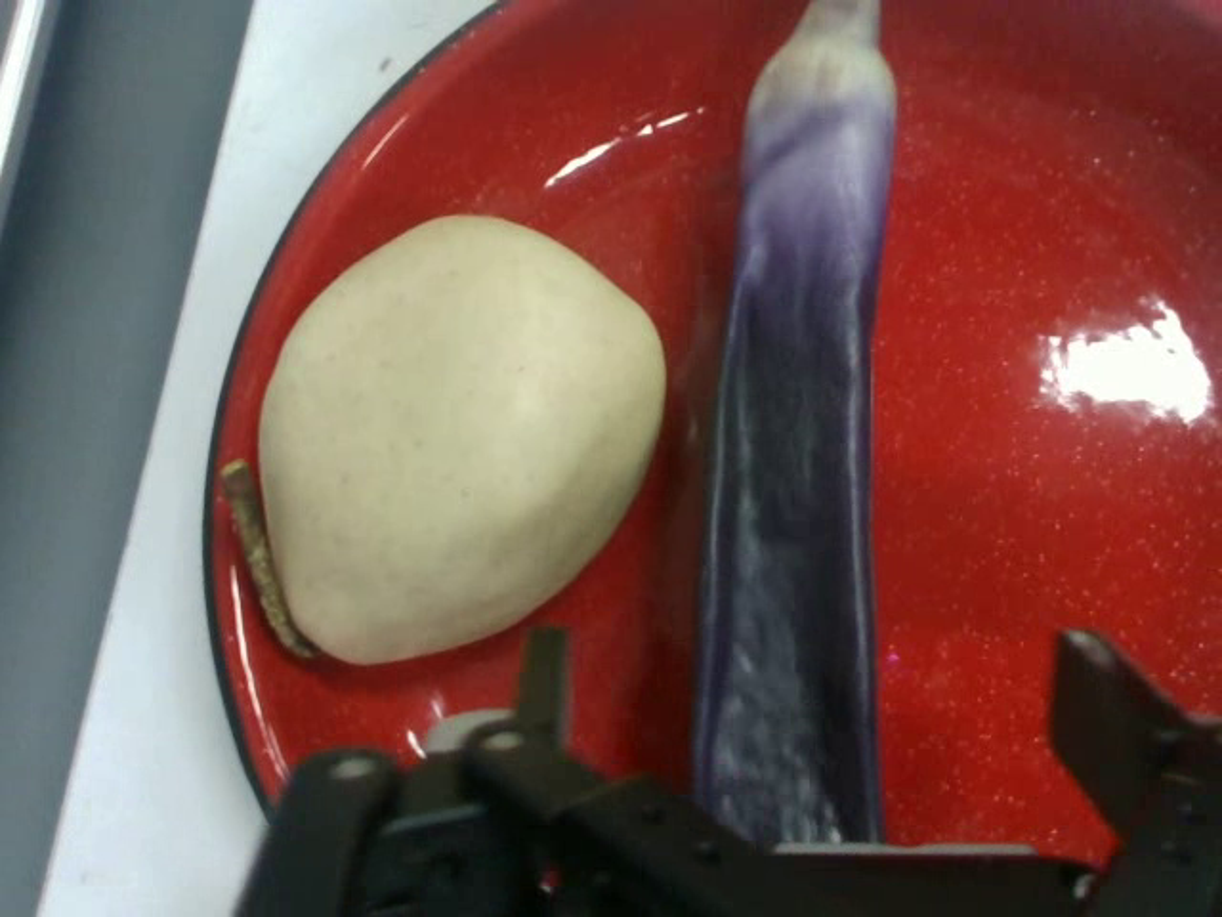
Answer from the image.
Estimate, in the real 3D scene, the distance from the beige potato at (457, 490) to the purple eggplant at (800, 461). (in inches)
2.6 in
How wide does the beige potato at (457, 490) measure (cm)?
8.7 cm
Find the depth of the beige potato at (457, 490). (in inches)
7.9 in
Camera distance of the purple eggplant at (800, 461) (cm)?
22.0 cm
